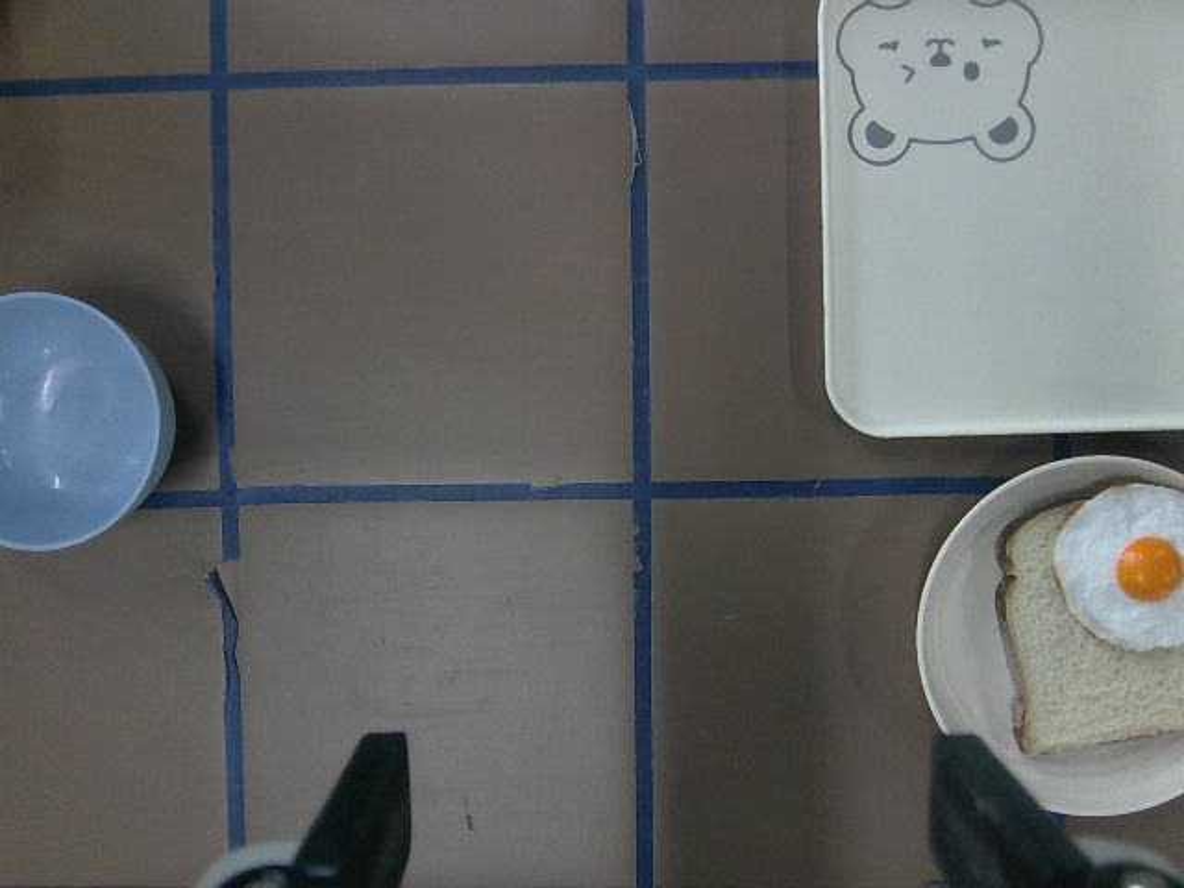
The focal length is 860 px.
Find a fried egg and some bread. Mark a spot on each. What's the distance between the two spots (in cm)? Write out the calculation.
Fried egg: pixel (1120, 546), depth ≈ 44.6 cm
Bread: pixel (1086, 692), depth ≈ 46.0 cm
Difference across the image ≈ 8.0 cm
Depth difference = 46.0 - 44.6 = 1.4 cm
Straight-line distance = sqrt(difference across the image^2 + depth difference^2) = sqrt(8.0^2 + 1.4^2) = 8.1 cm
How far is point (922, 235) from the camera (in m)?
0.479
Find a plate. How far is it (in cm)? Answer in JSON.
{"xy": [1116, 777], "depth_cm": 47.3}
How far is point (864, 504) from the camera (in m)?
0.491
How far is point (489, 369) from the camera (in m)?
0.492
